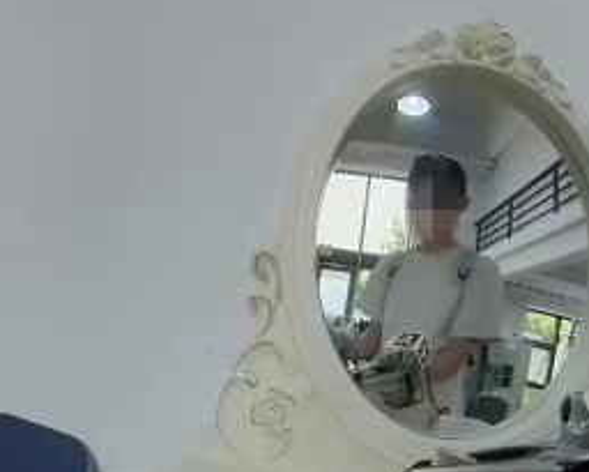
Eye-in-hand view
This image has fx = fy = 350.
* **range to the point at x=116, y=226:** 55.9 centimetres.
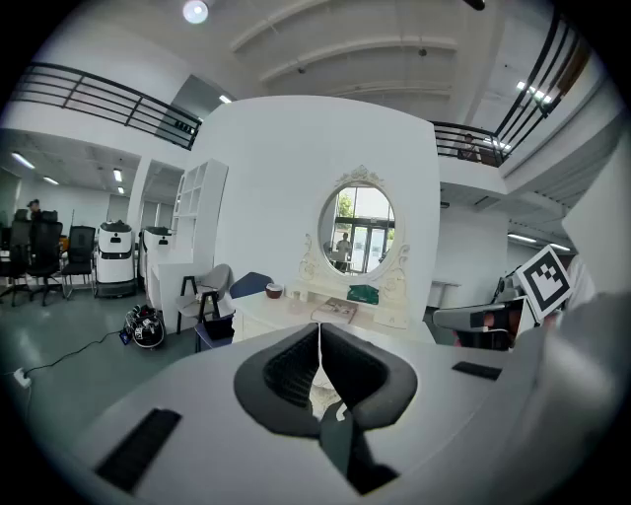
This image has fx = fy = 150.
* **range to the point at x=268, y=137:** 119.7 centimetres.
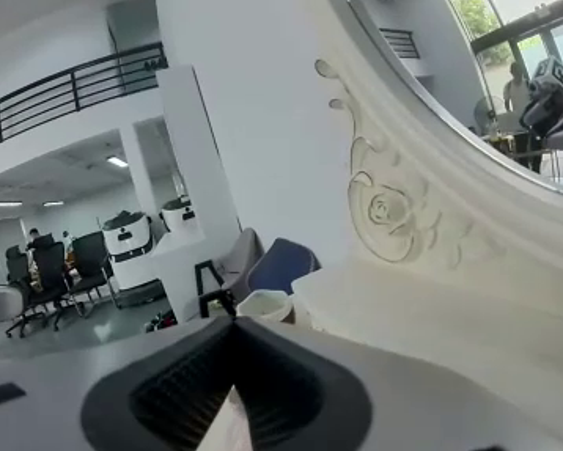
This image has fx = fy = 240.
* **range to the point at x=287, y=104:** 46.4 centimetres.
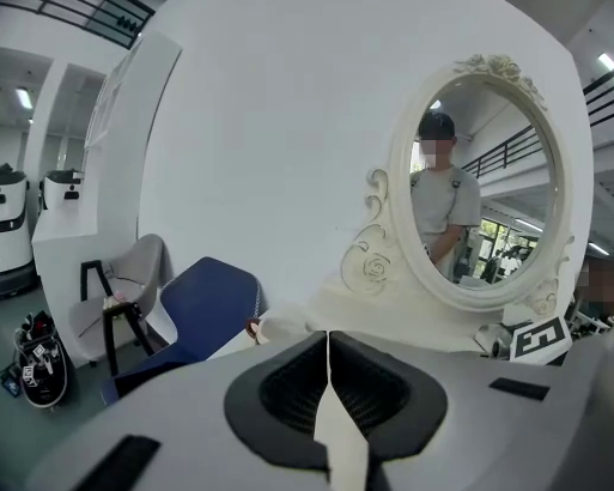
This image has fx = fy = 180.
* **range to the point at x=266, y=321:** 33.3 centimetres.
